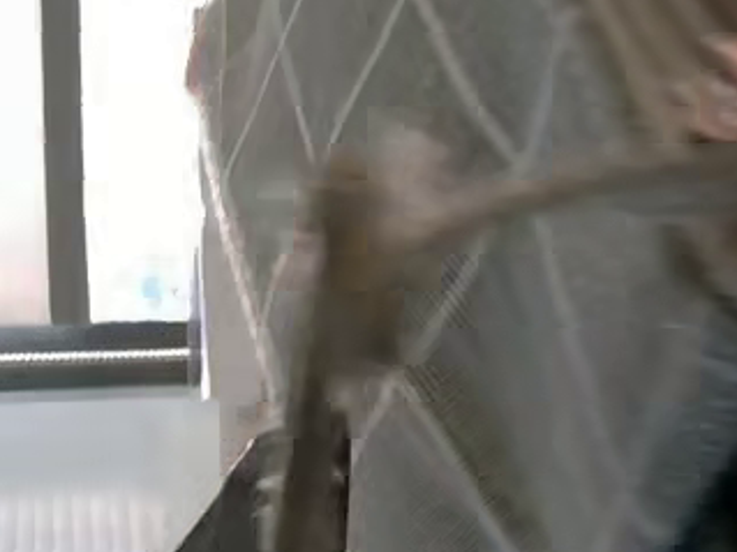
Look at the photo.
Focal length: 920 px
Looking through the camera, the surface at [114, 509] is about 80.7cm away.
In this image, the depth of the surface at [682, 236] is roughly 6.7cm.
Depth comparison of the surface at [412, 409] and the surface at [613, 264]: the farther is the surface at [412, 409].
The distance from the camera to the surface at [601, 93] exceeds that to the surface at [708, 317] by 2.3cm.
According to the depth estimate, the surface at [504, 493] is 10.9cm from the camera.
